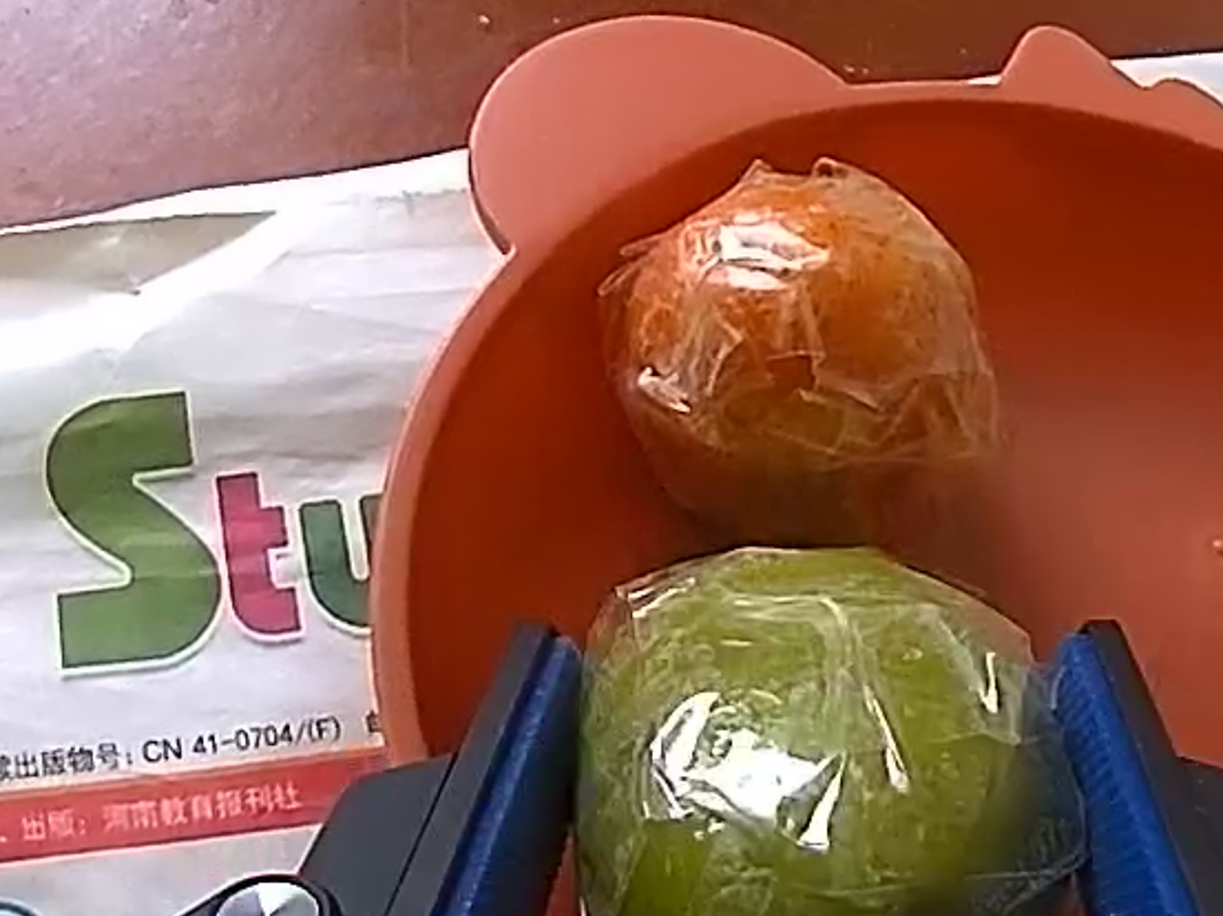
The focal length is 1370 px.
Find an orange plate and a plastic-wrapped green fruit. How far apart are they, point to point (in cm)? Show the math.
Orange plate: at (1184, 308), depth ≈ 17.7 cm
Plastic-wrapped green fruit: at (814, 817), depth ≈ 9.3 cm
Gap in the image plane ≈ 6.2 cm
Depth gap = 17.7 − 9.3 = 8.4 cm
Distance = √(gap in the image plane² + depth gap²) = √(6.2² + 8.4²) = 10.4 cm
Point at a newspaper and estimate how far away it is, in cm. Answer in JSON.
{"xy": [29, 627], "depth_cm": 12.8}
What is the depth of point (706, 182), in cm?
15.5
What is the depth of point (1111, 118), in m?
0.172
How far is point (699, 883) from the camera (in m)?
0.092
